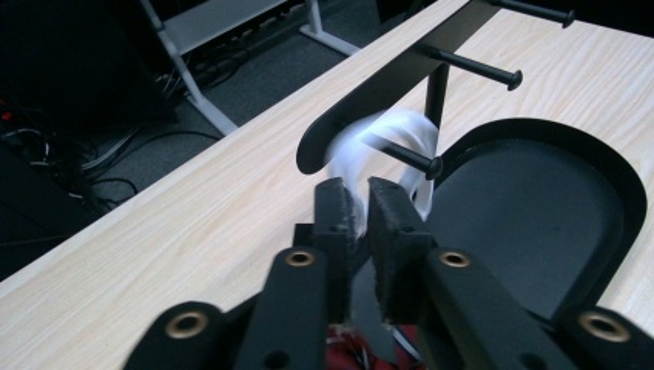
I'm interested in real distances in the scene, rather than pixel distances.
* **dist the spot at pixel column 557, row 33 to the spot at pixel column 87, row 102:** 1.507 metres
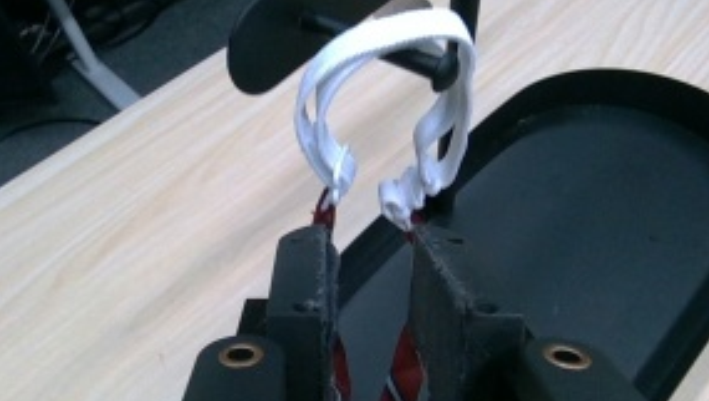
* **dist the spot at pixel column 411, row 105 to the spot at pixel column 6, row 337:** 0.303 metres
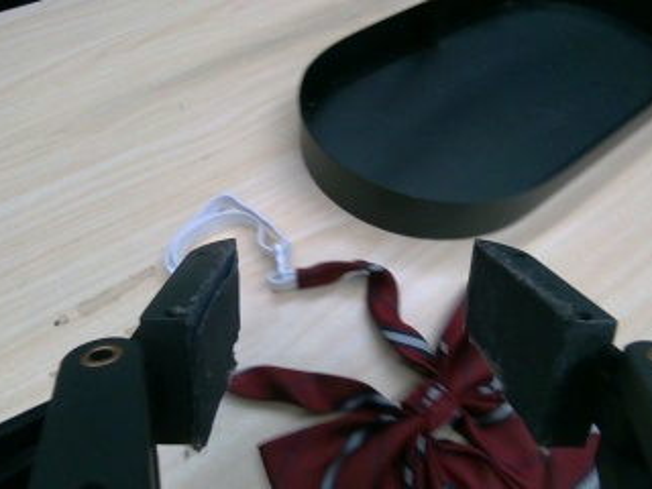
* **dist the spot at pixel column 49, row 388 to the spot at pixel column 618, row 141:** 0.320 metres
